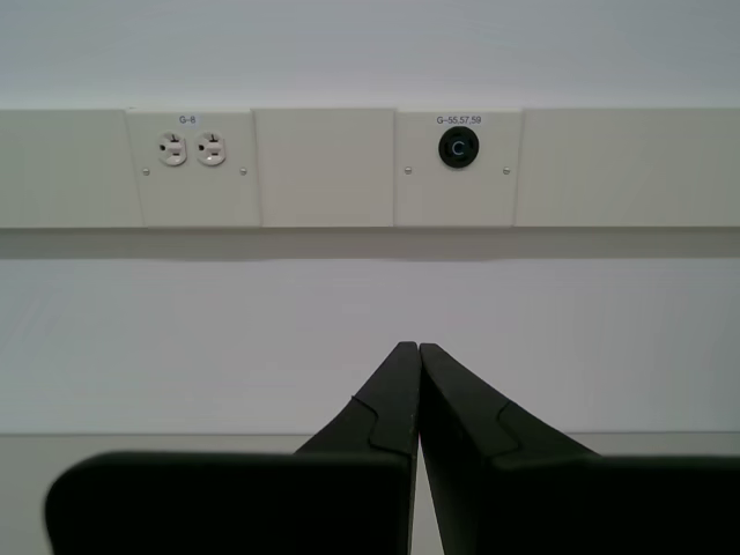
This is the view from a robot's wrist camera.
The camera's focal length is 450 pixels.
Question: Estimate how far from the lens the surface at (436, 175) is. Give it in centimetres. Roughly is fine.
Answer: about 44 cm

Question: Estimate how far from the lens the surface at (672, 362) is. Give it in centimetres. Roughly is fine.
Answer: about 56 cm

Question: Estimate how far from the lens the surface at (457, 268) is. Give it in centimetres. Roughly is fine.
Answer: about 52 cm

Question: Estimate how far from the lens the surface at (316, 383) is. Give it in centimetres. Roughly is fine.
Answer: about 57 cm

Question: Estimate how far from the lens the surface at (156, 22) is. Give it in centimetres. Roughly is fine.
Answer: about 43 cm

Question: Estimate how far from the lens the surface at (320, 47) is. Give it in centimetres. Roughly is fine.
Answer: about 44 cm

